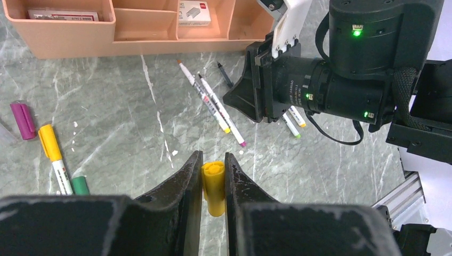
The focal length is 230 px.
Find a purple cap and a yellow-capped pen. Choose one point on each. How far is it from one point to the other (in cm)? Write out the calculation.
Purple cap: at (21, 111), depth ~ 24.8 cm
Yellow-capped pen: at (47, 138), depth ~ 25.6 cm
Gap in the image plane ~ 3.7 cm
Depth gap = 25.6 - 24.8 = 0.8 cm
Distance = sqrt(gap in the image plane**2 + depth gap**2) = sqrt(3.7**2 + 0.8**2) = 3.8 cm
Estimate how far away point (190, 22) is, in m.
0.322
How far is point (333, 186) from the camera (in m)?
0.483
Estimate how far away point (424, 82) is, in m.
0.199
